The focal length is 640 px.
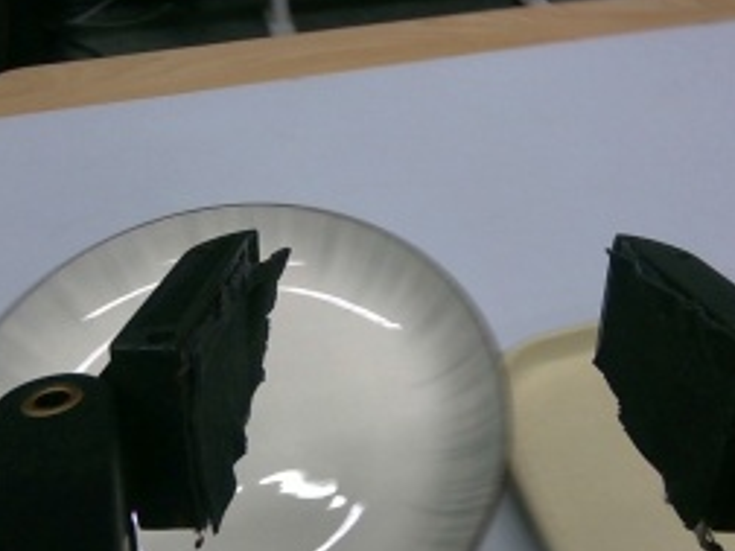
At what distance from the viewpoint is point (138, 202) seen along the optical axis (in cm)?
31.8

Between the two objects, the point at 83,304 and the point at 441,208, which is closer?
the point at 83,304

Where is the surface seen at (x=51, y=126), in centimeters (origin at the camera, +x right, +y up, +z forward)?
(-18.0, 8.5, 36.0)

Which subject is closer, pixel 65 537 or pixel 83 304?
pixel 65 537

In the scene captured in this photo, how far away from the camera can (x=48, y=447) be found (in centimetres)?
6.3

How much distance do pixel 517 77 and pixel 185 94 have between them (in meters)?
0.210

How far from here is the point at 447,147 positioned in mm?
351

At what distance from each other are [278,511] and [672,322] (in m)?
0.159

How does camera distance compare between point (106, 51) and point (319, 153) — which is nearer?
point (319, 153)

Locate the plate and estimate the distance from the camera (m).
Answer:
(342,403), 0.233 m

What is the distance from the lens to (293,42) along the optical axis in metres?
0.463

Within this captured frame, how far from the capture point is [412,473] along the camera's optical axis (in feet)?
0.698

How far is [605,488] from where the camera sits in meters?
0.216

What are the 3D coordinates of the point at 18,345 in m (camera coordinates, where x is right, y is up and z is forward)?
(-0.125, -0.025, 0.229)

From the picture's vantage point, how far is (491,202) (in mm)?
320

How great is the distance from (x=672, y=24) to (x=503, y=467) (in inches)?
17.73

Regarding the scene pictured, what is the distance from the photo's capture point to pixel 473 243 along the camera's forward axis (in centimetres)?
30.0

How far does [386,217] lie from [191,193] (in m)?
0.100
